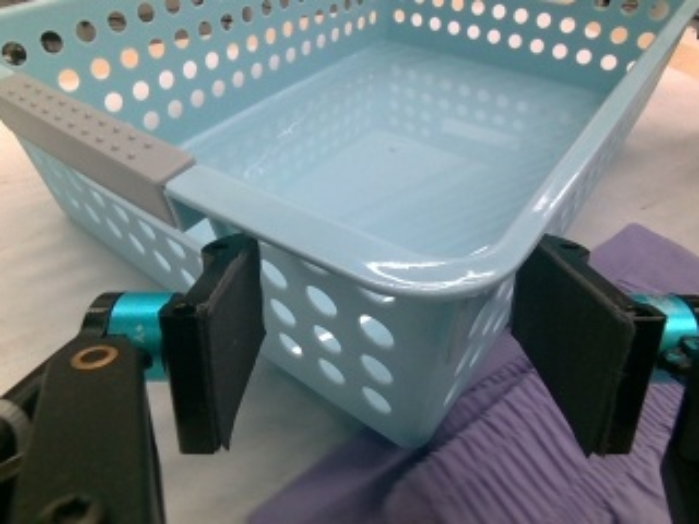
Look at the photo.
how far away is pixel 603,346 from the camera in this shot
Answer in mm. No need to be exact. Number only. 77
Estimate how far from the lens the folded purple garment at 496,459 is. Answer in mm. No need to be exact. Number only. 151
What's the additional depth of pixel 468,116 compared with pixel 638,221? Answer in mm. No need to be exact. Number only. 57
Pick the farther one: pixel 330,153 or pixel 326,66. pixel 326,66
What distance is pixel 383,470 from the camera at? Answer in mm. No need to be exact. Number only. 148
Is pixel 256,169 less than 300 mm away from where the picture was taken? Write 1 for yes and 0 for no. 1
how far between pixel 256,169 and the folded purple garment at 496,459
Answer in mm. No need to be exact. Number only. 181
